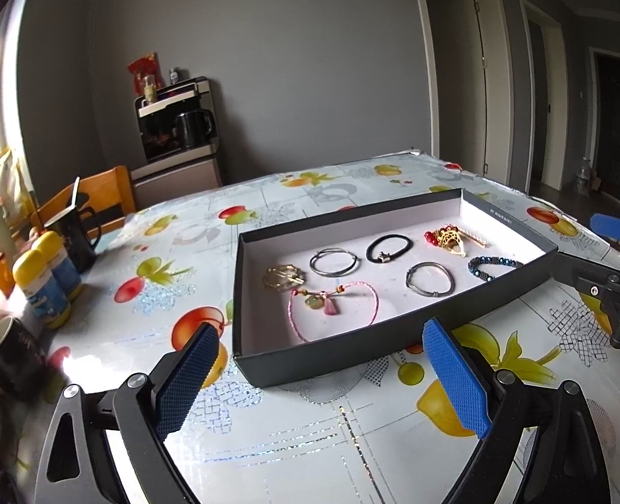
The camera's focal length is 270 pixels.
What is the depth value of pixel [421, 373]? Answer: 0.161 m
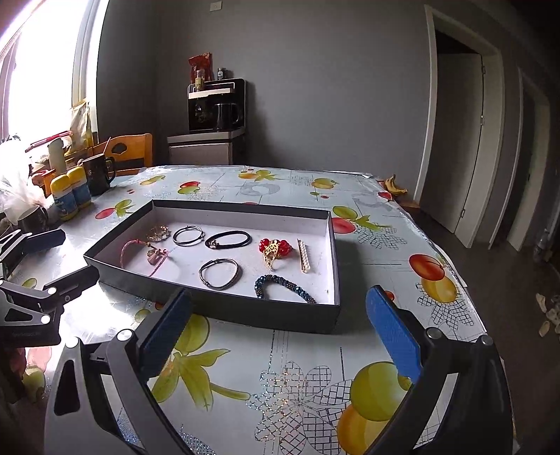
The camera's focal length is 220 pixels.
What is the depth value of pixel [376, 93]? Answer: 1.128 m
